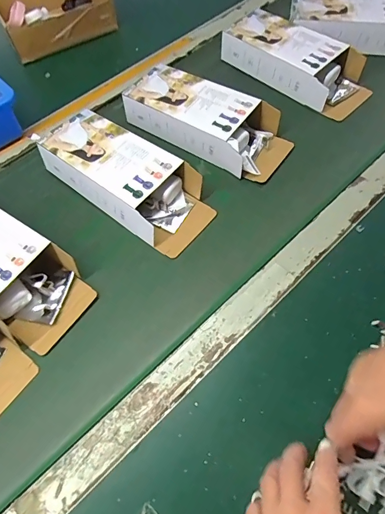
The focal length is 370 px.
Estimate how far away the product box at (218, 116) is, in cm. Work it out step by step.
Edge pixels: (136, 82), (287, 157)
Physical size ~ 25.8 cm
Size in pixels = sqrt((287 - 136)**2 + (157 - 82)**2) = 169 px
Distance from the camera = focal length * physical size / size in pixels = 370 * 25.8 / 169 = 56.5 cm
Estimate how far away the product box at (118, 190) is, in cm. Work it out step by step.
Edge pixels: (59, 125), (202, 230)
Physical size ~ 24.5 cm
Size in pixels = sqrt((202 - 59)**2 + (230 - 125)**2) = 177 px
Distance from the camera = focal length * physical size / size in pixels = 370 * 24.5 / 177 = 51.2 cm
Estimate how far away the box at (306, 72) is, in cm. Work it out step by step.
Edge pixels: (227, 28), (369, 97)
Physical size ~ 26.5 cm
Size in pixels = sqrt((369 - 227)**2 + (97 - 28)**2) = 158 px
Distance from the camera = focal length * physical size / size in pixels = 370 * 26.5 / 158 = 62.1 cm
